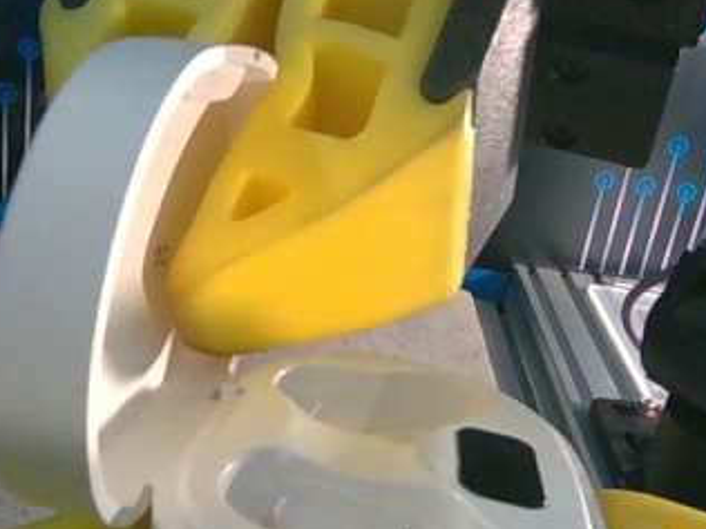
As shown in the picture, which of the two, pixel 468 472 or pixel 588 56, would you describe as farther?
pixel 588 56

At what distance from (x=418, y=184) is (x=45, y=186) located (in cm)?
3.9

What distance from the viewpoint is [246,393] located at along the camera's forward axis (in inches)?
3.49

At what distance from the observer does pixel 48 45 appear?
10.3 centimetres

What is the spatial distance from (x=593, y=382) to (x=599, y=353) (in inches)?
1.71

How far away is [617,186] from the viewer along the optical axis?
0.73m

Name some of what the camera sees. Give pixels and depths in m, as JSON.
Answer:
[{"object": "lid", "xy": [74, 291], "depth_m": 0.068}]

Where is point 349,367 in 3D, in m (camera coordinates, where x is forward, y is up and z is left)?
(0.096, -0.011, 0.000)

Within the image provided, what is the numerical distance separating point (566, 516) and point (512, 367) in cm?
57.3

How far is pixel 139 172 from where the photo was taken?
0.07 meters

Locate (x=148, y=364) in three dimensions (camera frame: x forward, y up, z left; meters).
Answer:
(0.082, -0.009, 0.019)

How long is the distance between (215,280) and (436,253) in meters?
0.03

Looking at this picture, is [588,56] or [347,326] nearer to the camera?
[347,326]

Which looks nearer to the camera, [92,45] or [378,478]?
[378,478]

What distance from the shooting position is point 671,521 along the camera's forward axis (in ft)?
0.26

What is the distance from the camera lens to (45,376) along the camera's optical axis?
6.8 cm

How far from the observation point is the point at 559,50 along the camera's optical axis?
0.14 meters

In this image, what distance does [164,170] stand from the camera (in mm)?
82
